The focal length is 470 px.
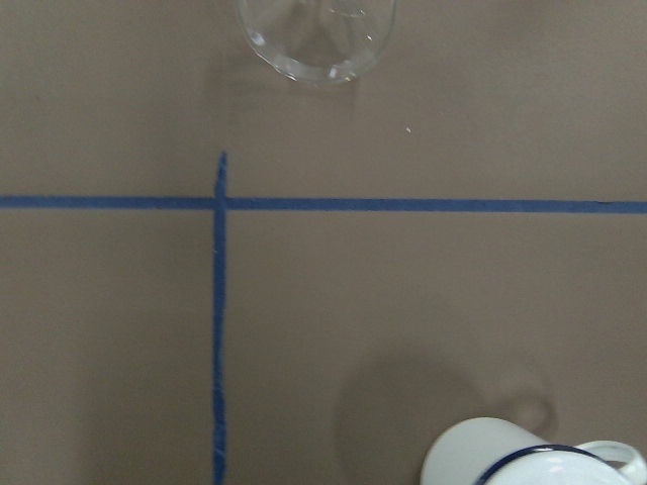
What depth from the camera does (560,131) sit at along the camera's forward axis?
0.374m

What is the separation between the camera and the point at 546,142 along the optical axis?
37.3cm

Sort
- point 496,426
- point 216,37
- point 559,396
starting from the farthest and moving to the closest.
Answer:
point 216,37
point 559,396
point 496,426

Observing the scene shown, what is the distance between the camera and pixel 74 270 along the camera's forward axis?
0.348 metres

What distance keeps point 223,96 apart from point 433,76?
0.167m

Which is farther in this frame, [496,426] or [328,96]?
[328,96]

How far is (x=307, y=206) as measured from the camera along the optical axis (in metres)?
0.360

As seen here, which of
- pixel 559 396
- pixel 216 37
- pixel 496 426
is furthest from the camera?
pixel 216 37

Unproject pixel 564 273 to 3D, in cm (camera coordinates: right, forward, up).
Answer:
(18.4, 36.0, -2.2)

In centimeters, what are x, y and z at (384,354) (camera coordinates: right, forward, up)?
(4.5, 34.8, -8.1)

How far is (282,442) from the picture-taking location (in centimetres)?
33.7

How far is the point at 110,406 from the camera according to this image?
337mm

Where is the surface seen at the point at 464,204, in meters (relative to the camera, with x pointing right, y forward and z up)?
(0.109, 0.364, 0.032)

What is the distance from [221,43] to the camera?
1.228 ft

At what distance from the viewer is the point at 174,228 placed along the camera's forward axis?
0.355 meters

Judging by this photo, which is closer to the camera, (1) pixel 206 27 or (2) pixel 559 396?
(2) pixel 559 396

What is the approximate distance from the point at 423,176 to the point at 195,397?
0.237m

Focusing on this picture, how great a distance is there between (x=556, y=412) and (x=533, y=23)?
1.012ft

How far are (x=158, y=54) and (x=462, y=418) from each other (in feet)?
1.192

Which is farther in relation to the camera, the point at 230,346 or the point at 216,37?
the point at 216,37

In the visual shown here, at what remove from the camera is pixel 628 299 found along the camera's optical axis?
35.9 centimetres

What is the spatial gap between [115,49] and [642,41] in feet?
1.408

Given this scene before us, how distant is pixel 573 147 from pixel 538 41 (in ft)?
0.301
